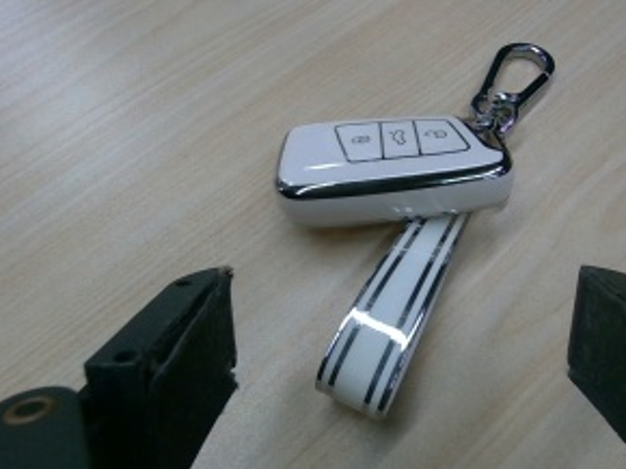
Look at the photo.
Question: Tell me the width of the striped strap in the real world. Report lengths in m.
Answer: 0.018 m

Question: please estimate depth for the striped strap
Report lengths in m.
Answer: 0.115 m

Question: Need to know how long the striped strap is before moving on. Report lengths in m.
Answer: 0.053 m

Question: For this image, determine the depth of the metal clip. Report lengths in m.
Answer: 0.172 m

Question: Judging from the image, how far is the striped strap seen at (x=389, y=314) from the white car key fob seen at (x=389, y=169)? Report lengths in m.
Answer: 0.039 m

